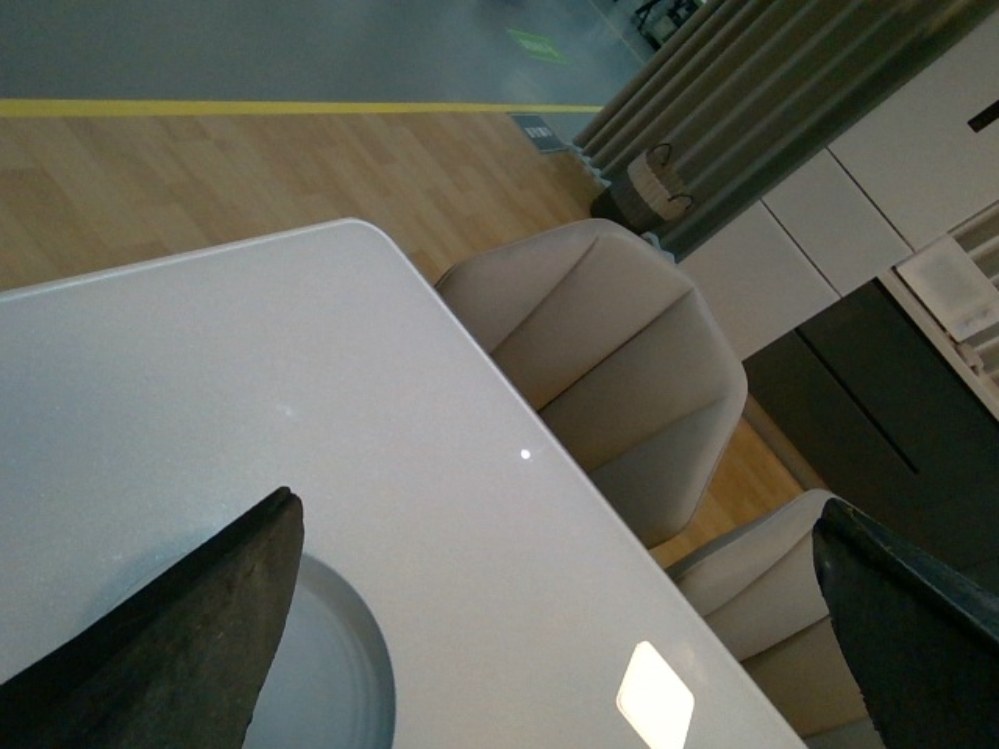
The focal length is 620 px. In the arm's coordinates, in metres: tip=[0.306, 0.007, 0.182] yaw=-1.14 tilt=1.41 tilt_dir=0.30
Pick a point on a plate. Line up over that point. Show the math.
Plate: pixel (336, 671)
Where the gripper would land: below the image
Offset right in the image ≈ 0.142 m
Offset up in the image ≈ 0.124 m
Image right, in the arm's axes = (cos(yaw), sin(yaw)) = (cos(-1.14), sin(-1.14)) = (0.418, -0.909)
Image up, in the arm's axes = (-sin(yaw), cos(yaw)) = (0.909, 0.418)
Move = offset right × image right + offset up × image up = 0.142 × (0.418, -0.909) + 0.124 × (0.909, 0.418) = (0.172, -0.077) m
Target = tip + move = (0.306, 0.007) + (0.172, -0.077) = (0.478, -0.070) m
Length of the move = √(0.172² + (-0.077)²) = 0.188 m
Lined up before the move (within 0.02 m)? 0.188 ≥ 0.02, so no
